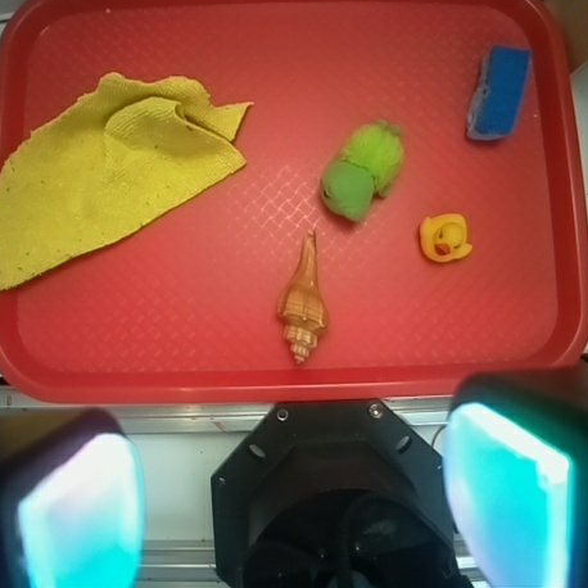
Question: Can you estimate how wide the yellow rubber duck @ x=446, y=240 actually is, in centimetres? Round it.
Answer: about 3 centimetres

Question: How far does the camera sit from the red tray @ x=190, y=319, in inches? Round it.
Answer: about 11 inches

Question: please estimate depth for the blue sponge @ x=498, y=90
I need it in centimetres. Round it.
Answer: about 27 centimetres

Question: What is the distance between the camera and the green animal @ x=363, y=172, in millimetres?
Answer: about 255 millimetres

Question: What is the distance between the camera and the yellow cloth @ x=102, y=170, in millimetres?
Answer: about 282 millimetres

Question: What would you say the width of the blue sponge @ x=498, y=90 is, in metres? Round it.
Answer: about 0.03 metres

